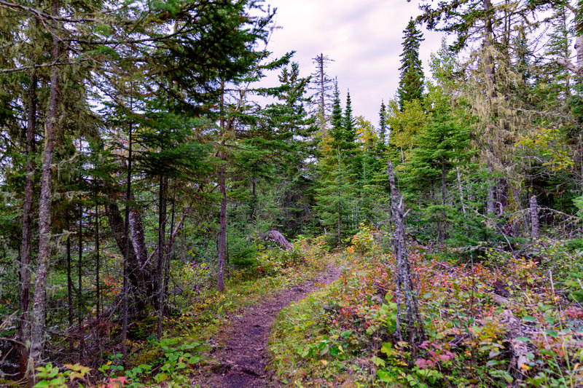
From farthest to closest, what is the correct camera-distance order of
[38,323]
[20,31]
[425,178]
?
[425,178] > [20,31] > [38,323]

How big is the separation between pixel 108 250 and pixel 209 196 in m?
5.15

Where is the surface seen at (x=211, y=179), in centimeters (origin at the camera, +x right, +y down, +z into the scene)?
(-274, -50, 880)

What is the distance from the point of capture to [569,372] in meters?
2.72

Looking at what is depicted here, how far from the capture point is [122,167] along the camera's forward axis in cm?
518

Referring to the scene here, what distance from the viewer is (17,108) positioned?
488 cm

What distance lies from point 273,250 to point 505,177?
11555 millimetres

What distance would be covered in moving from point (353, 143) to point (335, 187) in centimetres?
712

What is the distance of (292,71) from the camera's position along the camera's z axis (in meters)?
19.8

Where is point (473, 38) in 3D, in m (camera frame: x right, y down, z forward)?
(9.01, -7.73, 12.72)

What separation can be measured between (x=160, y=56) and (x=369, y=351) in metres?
6.11

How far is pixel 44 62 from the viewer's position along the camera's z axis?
448 cm

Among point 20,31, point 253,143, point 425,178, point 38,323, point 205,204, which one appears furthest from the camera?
point 425,178

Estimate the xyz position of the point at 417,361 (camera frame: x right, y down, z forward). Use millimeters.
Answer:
(1714, 2273, 3479)

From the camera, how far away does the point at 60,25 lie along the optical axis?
383 cm

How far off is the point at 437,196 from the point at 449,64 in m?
14.2

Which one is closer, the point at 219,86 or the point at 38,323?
the point at 38,323

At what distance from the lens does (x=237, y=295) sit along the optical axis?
32.9 ft

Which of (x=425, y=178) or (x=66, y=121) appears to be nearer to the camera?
(x=66, y=121)

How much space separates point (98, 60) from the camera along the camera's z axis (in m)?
3.86

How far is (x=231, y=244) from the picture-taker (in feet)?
38.7

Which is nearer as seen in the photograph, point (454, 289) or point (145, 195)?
point (454, 289)

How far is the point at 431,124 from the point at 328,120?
1677 cm
